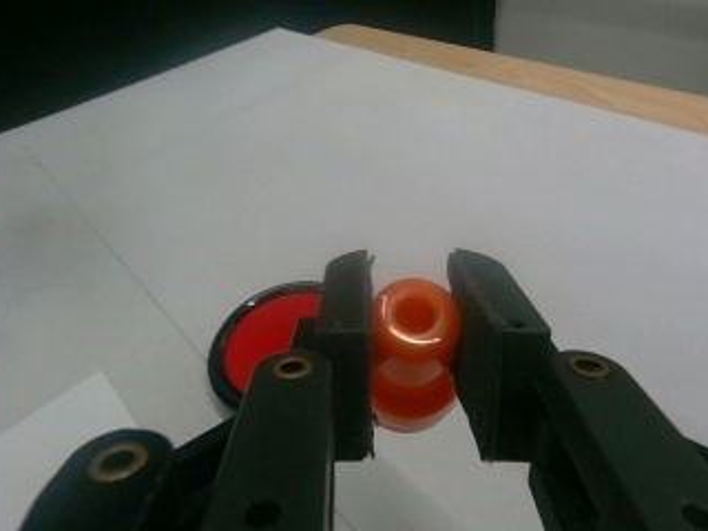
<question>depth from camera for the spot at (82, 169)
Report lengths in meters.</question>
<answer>0.359 meters.</answer>
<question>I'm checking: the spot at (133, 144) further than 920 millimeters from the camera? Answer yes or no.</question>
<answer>No.</answer>
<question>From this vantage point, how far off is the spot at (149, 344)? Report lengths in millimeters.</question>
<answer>222 millimeters.</answer>
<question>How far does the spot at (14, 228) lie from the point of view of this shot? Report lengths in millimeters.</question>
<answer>311 millimeters.</answer>
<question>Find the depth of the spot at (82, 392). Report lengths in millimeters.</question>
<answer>206 millimeters.</answer>
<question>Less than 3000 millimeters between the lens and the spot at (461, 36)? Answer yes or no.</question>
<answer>Yes.</answer>
